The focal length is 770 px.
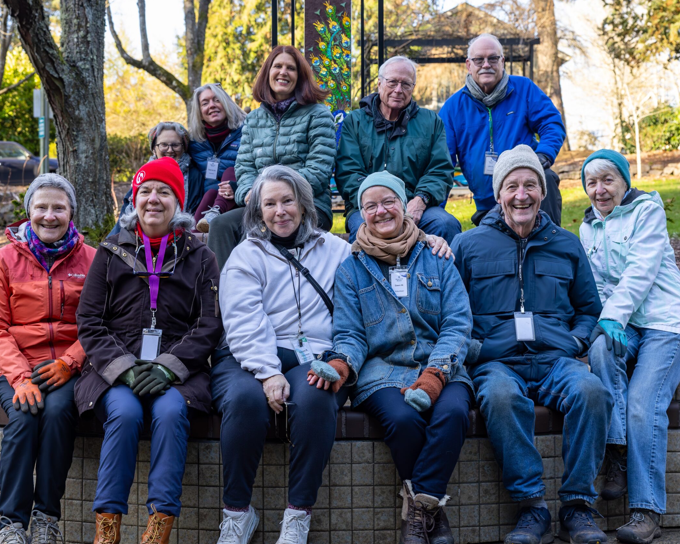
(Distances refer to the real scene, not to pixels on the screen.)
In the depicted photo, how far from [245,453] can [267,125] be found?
7.83 ft

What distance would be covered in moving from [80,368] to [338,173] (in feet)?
7.05

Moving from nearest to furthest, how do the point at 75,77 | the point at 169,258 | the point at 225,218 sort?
1. the point at 169,258
2. the point at 225,218
3. the point at 75,77

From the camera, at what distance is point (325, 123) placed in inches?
190

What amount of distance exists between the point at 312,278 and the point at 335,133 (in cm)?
144

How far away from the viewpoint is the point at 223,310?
3627 mm

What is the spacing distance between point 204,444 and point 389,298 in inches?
43.0

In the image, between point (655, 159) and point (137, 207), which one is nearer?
point (137, 207)

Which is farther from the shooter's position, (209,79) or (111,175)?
(209,79)

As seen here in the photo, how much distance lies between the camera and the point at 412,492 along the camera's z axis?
3.35 metres

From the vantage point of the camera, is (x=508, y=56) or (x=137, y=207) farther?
(x=508, y=56)

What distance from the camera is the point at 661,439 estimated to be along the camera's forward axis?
3.61 m

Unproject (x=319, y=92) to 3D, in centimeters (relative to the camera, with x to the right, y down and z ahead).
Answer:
(-13, -116, 495)

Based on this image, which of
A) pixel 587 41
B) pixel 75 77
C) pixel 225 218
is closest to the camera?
pixel 225 218

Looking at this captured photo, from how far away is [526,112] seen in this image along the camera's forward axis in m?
5.23

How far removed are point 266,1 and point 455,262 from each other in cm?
2482

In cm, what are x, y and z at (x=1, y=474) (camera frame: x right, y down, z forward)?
(-147, 88, 334)

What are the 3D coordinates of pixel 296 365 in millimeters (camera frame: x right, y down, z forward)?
(-203, 442, 3615)

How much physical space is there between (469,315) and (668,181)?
48.4 feet

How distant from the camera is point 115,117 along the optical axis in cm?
3447

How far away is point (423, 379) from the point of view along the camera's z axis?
3420mm

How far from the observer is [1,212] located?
39.1 ft

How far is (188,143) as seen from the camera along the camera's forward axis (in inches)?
219
